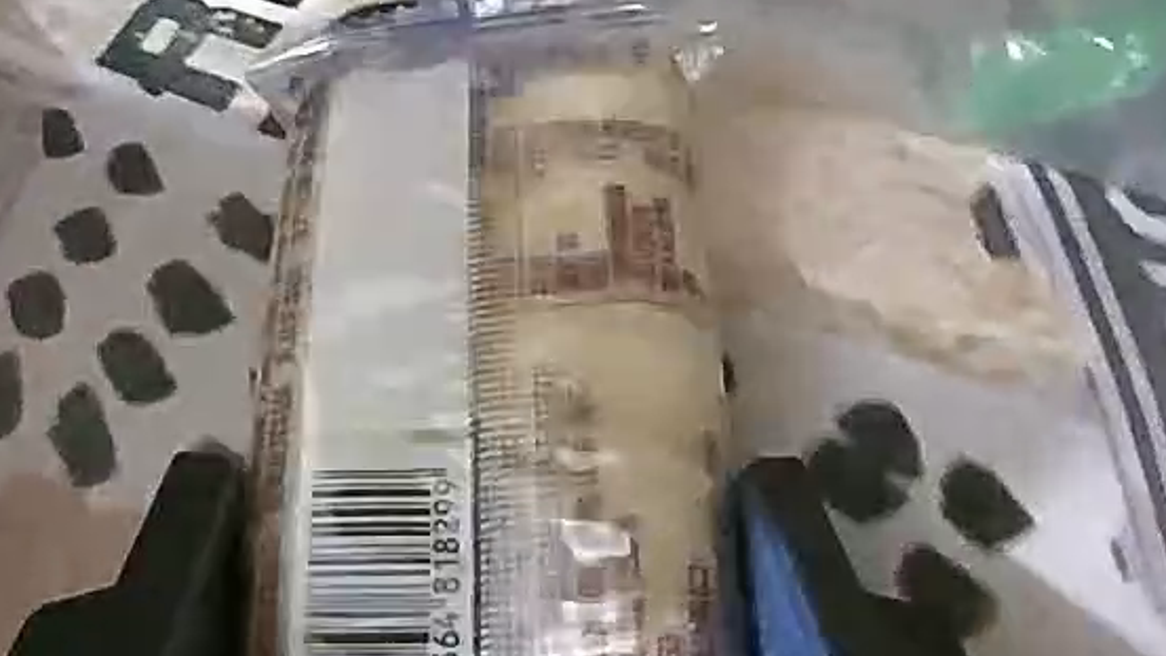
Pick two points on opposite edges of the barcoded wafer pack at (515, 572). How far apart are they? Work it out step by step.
True size ~ 3.9 cm
Endpoints: (259, 549), (723, 591)
Size in pixels = sqrt((723 - 259)**2 + (591 - 549)**2) = 466 px
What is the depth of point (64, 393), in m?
0.14
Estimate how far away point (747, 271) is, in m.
0.14
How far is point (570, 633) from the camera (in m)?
0.10
